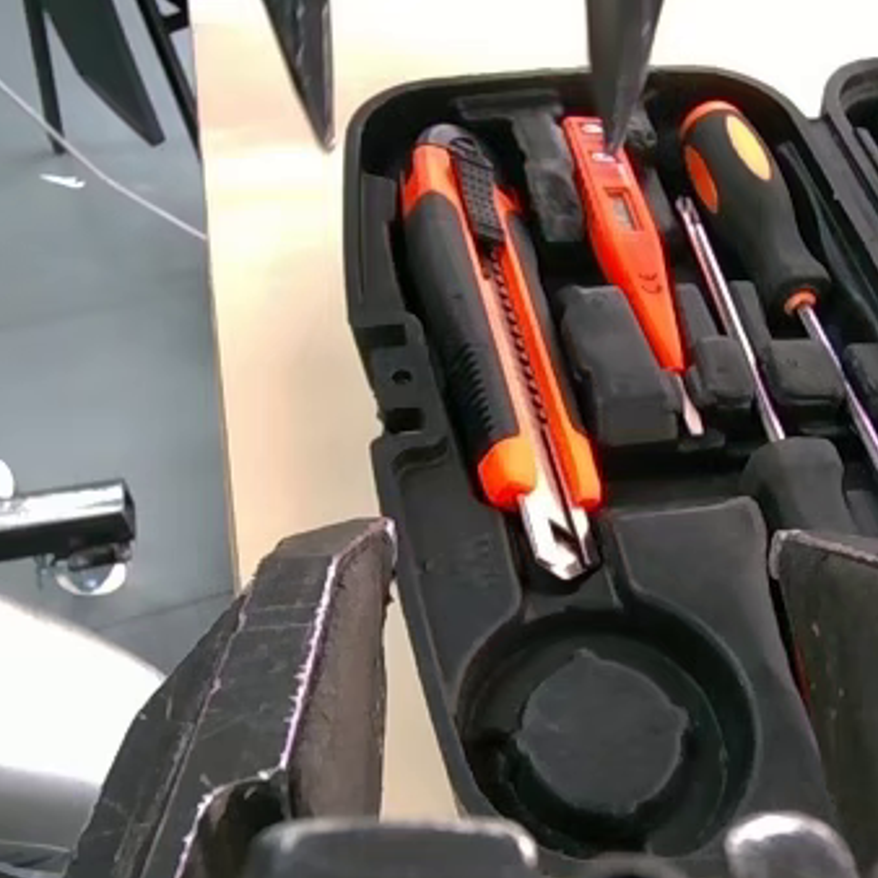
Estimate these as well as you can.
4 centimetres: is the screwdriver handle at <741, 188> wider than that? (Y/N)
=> N
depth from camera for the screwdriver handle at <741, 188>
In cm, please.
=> Maybe 29.6 centimetres.
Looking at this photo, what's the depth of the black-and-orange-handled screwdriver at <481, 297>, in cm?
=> Looks like 26.0 centimetres.
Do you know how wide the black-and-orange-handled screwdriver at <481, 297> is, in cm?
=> About 2.9 centimetres, judging by the image.
